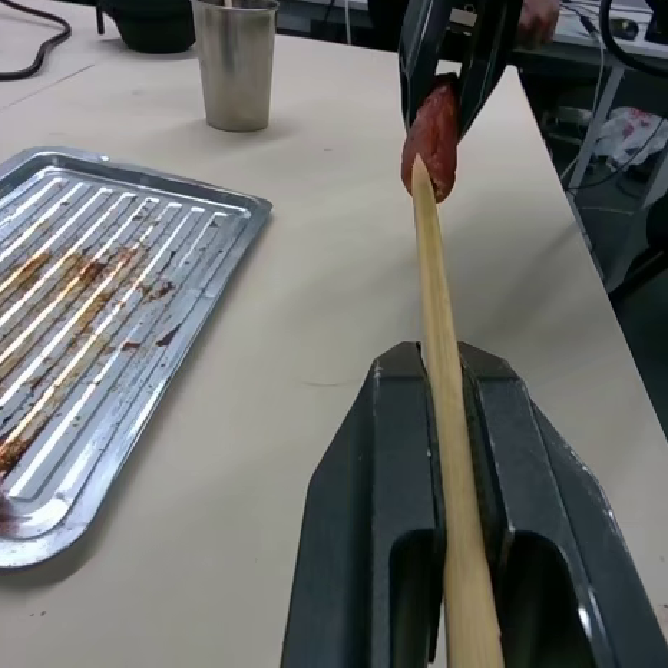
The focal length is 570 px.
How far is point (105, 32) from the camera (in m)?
0.605
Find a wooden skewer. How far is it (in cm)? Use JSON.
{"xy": [473, 635], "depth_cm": 5.8}
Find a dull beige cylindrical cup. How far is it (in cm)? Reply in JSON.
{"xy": [235, 37], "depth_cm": 38.9}
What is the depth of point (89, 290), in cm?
24.5
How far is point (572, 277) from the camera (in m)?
0.320
